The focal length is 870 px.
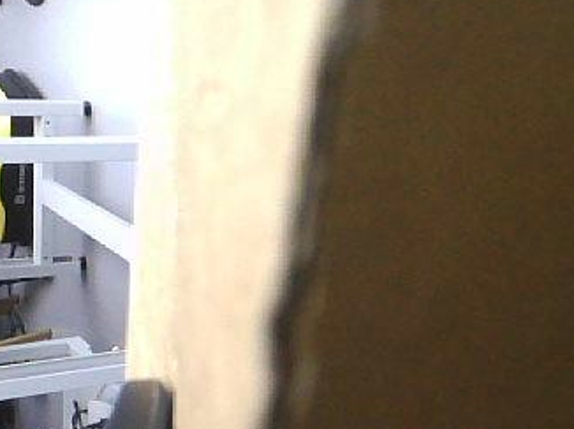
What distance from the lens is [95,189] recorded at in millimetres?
2659

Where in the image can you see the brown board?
(222, 187)

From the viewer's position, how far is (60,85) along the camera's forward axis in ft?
9.86

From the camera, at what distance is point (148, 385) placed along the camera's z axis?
0.11 metres

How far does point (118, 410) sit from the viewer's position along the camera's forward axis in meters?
0.10

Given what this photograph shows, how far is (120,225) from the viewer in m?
2.30

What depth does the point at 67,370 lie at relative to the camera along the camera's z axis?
196.6 cm
